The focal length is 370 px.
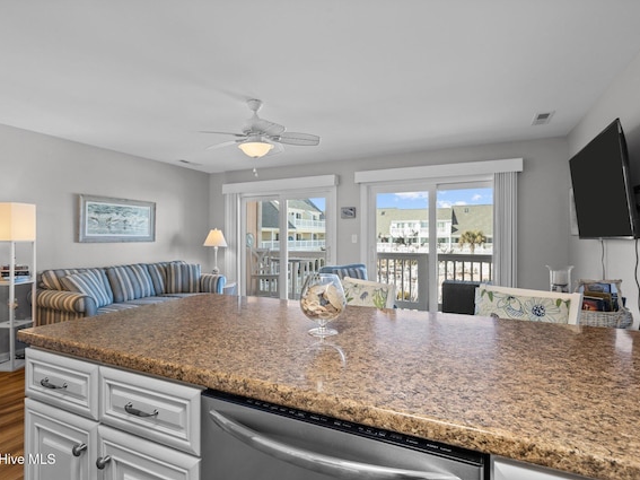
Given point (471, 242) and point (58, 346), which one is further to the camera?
point (471, 242)

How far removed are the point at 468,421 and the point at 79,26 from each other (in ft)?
8.38

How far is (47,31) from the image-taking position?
2.04m

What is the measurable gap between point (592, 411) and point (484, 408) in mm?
189

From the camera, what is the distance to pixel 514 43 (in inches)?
86.5

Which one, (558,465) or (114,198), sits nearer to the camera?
(558,465)

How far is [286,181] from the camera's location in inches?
223

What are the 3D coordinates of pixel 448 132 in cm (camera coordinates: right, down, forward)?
(139, -116, 402)

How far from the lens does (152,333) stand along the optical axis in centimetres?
122

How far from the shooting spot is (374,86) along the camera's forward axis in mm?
2803

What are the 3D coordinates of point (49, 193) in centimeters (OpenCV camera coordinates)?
(-304, -52, 409)

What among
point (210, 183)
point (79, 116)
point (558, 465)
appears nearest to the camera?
point (558, 465)

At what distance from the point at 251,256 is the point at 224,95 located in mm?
3651

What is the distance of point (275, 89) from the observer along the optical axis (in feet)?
9.26

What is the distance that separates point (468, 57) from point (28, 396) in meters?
2.81

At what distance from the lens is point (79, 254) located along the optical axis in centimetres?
443

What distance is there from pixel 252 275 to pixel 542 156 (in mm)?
4470

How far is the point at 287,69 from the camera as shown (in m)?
2.50

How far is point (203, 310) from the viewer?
166 cm

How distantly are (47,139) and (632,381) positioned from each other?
16.8 feet

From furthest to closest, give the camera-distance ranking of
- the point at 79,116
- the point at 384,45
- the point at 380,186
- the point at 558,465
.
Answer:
the point at 380,186 > the point at 79,116 > the point at 384,45 > the point at 558,465

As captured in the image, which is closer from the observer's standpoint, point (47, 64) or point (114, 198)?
point (47, 64)

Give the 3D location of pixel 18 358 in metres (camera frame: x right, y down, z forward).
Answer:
(-3.07, 1.21, 3.70)
